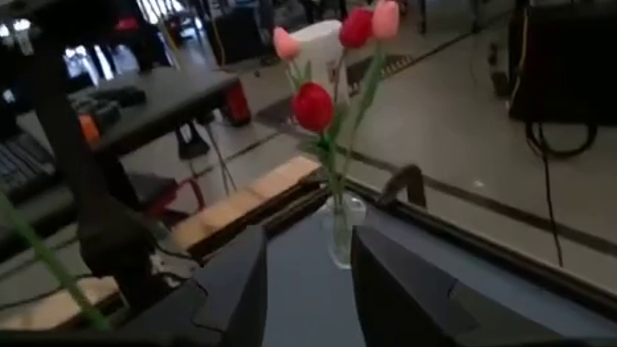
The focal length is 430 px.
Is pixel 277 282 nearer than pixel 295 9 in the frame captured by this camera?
Yes

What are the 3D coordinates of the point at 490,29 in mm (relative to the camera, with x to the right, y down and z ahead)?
(1577, -1254, 3867)

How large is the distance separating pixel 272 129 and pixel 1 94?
295.1cm

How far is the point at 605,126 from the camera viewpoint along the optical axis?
2283mm

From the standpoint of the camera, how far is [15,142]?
109.8cm

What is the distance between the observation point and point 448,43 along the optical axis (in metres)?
3.886

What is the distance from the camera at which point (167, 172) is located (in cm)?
285.4

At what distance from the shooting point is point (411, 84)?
3.281 metres

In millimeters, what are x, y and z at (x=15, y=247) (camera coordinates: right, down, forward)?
(-559, 141, 771)

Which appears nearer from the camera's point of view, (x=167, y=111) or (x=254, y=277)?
(x=254, y=277)

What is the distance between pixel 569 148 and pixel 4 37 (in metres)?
2.433

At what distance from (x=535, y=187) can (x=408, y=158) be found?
63.5 centimetres

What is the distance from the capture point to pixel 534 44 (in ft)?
7.235

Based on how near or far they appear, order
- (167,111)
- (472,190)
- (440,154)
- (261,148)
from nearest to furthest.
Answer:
1. (167,111)
2. (472,190)
3. (440,154)
4. (261,148)

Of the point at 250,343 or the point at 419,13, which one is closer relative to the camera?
the point at 250,343

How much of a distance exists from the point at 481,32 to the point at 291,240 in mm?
3798

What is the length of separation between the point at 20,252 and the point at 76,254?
14.0cm

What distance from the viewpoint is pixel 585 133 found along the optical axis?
2266 millimetres

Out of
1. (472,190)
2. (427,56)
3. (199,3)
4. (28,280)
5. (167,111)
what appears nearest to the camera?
(28,280)

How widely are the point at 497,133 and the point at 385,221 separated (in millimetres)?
2002

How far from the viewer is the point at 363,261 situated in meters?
0.097

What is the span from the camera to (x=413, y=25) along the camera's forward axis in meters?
4.568

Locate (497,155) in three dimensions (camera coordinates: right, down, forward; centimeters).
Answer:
(93.9, -9.0, 223.9)
